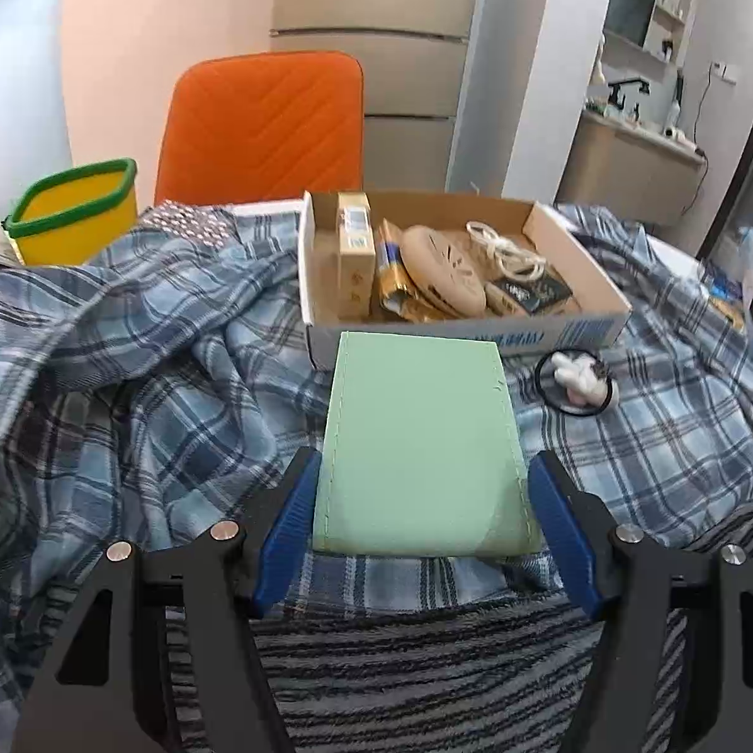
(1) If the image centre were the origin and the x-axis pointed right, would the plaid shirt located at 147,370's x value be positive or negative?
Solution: negative
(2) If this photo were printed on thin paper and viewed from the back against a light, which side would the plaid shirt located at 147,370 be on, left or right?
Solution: right
